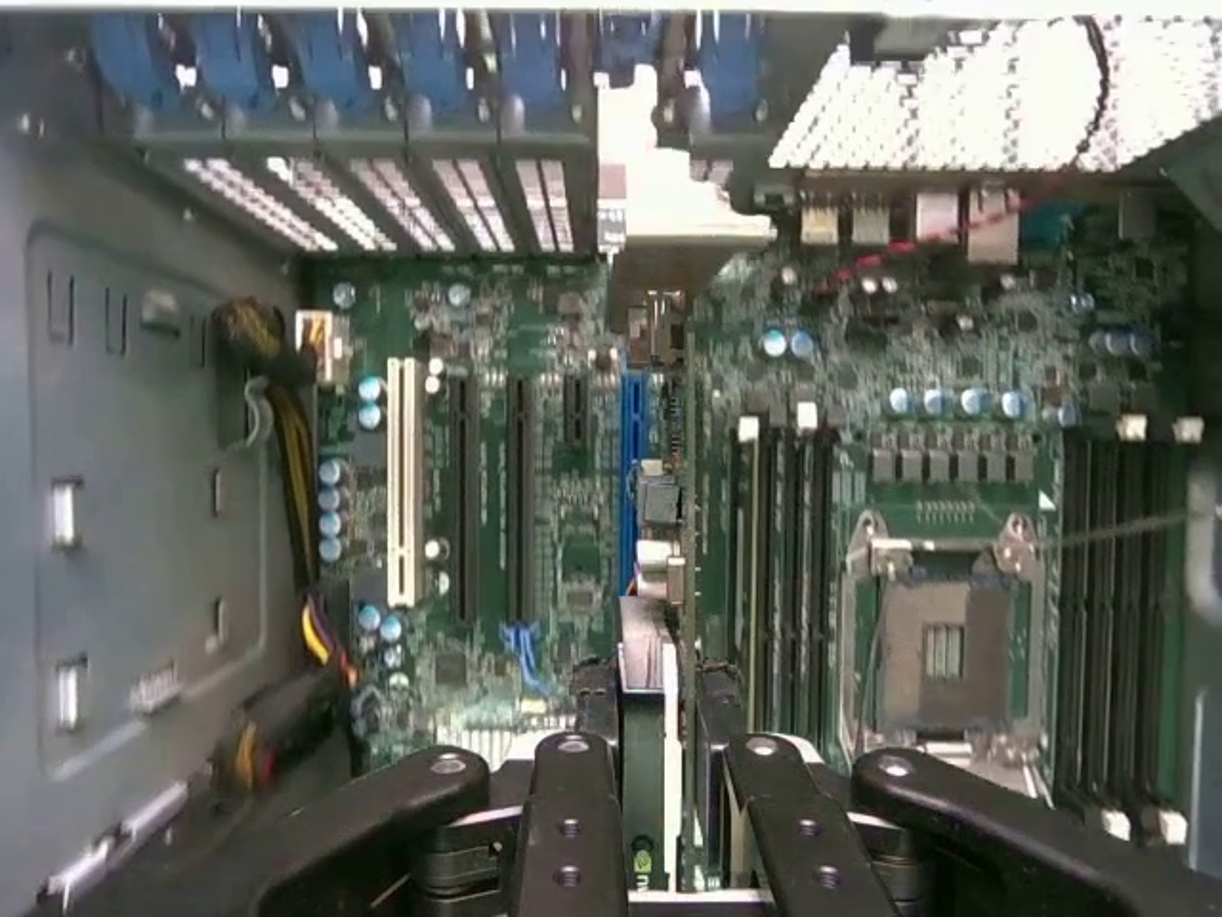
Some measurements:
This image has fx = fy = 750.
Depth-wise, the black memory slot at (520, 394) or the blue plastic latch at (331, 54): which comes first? The blue plastic latch
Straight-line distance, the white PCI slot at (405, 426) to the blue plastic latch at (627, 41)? 14.8 centimetres
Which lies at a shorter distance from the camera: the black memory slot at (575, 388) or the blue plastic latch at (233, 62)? The blue plastic latch
